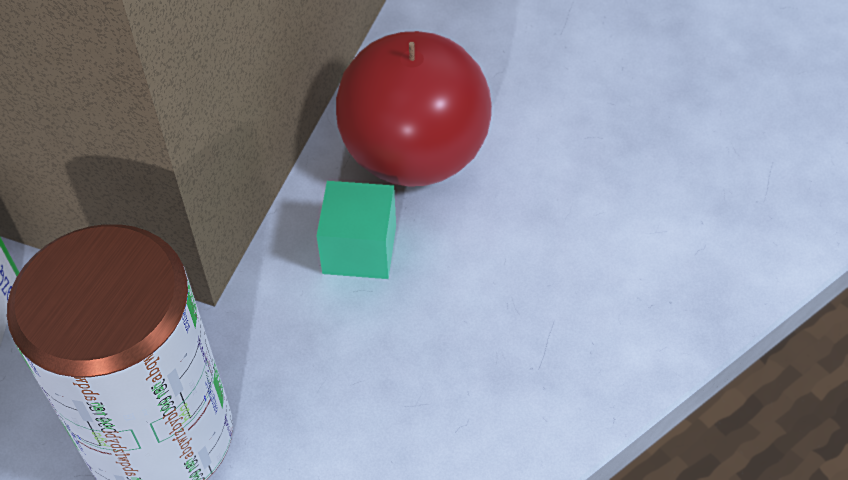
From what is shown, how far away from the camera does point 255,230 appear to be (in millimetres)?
595

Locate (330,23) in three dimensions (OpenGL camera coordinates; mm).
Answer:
(-48, 112, -613)

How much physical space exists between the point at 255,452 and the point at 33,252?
16.2 centimetres

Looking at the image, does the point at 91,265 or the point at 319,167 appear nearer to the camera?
the point at 91,265

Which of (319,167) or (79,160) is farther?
(319,167)

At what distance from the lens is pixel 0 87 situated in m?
0.484

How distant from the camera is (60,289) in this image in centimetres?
43.4

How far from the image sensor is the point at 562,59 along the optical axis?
0.662 m

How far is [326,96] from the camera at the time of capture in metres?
0.639

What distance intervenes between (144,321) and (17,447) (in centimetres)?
14.8

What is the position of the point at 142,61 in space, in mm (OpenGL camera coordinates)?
(-103, 65, -434)

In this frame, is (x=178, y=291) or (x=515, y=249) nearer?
(x=178, y=291)

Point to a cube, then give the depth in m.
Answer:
[357, 229], 0.557 m

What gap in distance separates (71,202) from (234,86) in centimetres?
9.5

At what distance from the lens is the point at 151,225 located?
1.740ft

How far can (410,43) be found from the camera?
55.8 centimetres

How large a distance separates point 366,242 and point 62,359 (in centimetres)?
17.6

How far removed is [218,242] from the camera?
0.554m
